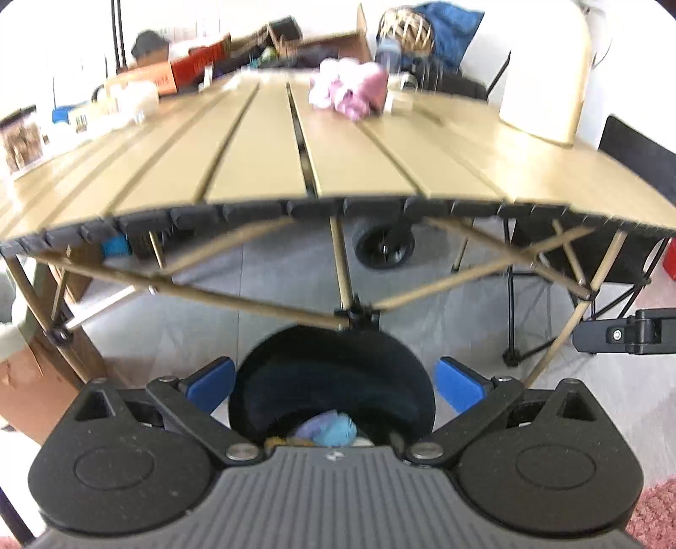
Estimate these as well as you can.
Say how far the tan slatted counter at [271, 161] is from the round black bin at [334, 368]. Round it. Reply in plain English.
My estimate is 32 cm.
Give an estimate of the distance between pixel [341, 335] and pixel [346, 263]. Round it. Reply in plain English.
9 cm or so.
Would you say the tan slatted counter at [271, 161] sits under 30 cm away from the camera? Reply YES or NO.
YES
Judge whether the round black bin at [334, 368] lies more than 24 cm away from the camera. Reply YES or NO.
YES
